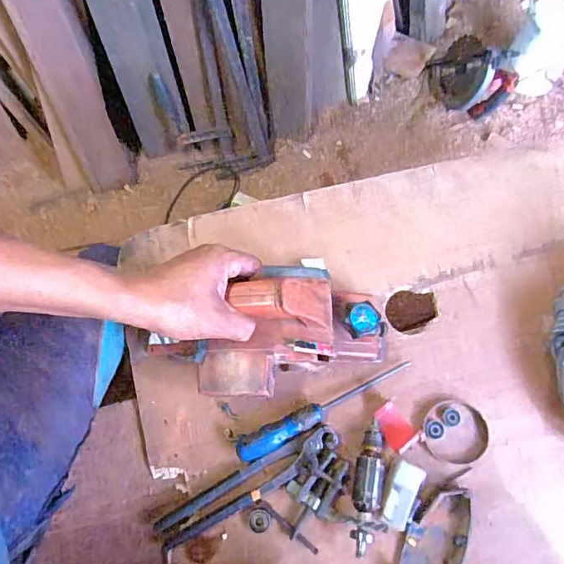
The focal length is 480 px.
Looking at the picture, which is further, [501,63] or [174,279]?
[501,63]

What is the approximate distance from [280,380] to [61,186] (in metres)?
1.197

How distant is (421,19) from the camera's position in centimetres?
151.3

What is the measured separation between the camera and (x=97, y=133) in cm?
142.7

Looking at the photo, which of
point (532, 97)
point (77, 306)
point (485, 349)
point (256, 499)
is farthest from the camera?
point (532, 97)

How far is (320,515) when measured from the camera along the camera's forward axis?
0.530 m

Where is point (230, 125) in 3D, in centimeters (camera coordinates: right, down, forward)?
(-15.4, -46.0, 143.8)

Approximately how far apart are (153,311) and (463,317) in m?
0.402

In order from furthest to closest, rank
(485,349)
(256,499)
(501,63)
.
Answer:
(501,63) > (485,349) > (256,499)

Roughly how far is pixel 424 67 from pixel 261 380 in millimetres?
1367

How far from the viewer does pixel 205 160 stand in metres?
1.470

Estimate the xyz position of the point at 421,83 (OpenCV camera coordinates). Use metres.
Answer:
(0.419, -0.599, 1.500)

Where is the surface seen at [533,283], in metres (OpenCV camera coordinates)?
(0.322, 0.003, 0.638)

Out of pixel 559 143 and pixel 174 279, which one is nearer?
pixel 174 279

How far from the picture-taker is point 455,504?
54.9 centimetres

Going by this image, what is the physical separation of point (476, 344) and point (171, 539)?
429mm

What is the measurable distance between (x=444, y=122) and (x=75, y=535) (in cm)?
141.2

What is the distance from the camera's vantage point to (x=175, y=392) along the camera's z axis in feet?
1.872

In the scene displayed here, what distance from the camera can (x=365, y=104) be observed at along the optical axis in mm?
1490

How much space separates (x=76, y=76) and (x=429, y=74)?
1025 millimetres

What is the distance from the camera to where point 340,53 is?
141.7cm

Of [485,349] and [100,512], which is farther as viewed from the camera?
[485,349]

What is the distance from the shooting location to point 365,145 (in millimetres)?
1504
